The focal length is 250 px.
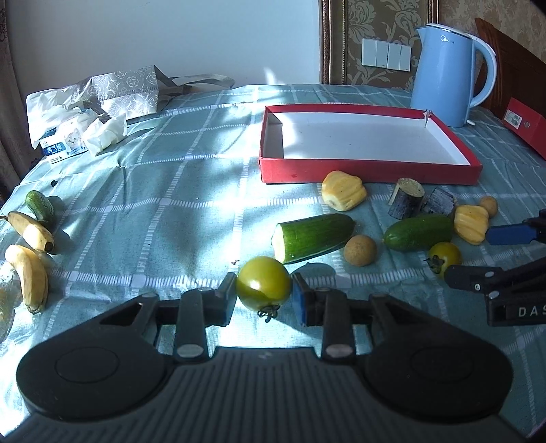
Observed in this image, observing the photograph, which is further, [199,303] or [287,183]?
[287,183]

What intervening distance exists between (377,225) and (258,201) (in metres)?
0.129

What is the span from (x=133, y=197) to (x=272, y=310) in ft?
0.806

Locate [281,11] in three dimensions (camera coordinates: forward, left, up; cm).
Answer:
(56.4, -4.8, 60.1)

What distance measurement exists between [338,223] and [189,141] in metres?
0.295

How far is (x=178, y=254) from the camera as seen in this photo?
8.77 inches

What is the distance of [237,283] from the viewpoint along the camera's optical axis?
14.1 cm

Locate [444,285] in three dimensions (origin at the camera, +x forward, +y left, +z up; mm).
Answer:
(180, -160, -62)

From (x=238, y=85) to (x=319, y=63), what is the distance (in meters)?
0.276

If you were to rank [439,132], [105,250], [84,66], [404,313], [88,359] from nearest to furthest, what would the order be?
[88,359]
[404,313]
[105,250]
[439,132]
[84,66]

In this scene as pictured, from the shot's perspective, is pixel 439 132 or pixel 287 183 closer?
pixel 287 183

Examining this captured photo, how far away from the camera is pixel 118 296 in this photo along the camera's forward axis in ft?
0.641

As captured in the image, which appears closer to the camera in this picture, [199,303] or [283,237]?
[199,303]

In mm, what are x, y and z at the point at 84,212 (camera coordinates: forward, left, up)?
(280, 244, 6)

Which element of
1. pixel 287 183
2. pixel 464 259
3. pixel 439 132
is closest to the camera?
pixel 464 259

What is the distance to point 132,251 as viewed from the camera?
228 millimetres

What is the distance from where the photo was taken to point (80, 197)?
0.313 metres

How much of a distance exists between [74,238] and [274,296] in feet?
0.873

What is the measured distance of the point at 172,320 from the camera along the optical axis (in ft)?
0.300

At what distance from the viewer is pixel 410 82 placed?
2.150ft

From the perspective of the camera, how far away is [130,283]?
204mm

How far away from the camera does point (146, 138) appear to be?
424 mm

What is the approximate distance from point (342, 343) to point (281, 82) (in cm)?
82.1
